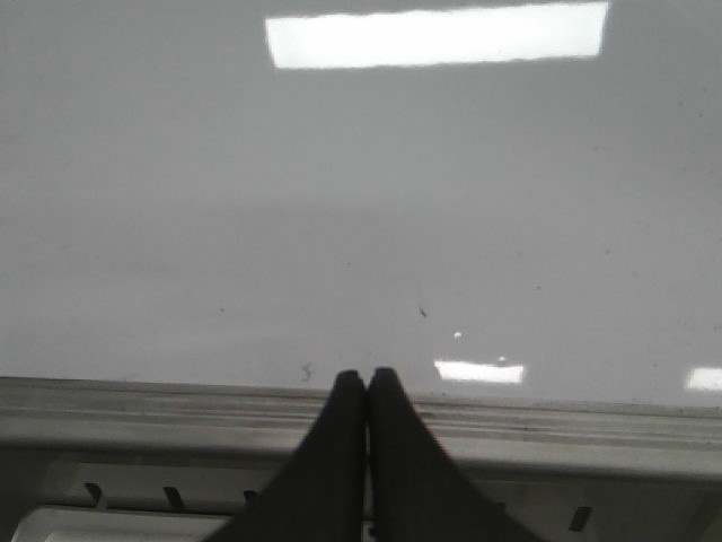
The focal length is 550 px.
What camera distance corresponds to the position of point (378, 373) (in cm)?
11.1

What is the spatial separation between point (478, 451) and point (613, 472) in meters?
0.040

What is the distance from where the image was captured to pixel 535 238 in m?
0.178

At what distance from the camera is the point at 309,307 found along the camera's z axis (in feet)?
0.591

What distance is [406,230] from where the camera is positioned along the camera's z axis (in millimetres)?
181

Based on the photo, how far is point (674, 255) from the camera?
0.175 meters

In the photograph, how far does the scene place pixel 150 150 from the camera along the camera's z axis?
7.34 inches

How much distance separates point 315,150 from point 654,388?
0.130 m

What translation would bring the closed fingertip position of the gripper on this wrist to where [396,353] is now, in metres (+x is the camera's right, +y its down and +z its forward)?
(0.009, -0.001, 0.060)

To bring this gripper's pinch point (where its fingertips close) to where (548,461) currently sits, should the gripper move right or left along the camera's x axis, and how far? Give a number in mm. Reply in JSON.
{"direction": "right", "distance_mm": 54}

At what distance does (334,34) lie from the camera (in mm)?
186

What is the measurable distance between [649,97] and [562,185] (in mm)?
39

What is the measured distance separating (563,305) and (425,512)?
0.124 meters

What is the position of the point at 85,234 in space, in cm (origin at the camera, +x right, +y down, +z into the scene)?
(-9.3, -0.8, 18.5)

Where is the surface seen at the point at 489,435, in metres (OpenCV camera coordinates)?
(0.038, 0.054, 0.169)

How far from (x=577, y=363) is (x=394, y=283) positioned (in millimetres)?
62

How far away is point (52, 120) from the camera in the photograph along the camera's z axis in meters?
0.189

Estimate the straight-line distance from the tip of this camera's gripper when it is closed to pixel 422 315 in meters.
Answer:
0.065

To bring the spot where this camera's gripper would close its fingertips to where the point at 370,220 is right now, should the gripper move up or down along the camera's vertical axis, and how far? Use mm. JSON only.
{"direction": "up", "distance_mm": 45}

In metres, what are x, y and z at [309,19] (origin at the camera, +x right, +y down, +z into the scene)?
(-0.019, -0.080, 0.187)

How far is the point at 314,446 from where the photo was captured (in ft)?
0.272

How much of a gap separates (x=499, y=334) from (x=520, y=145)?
0.203 ft
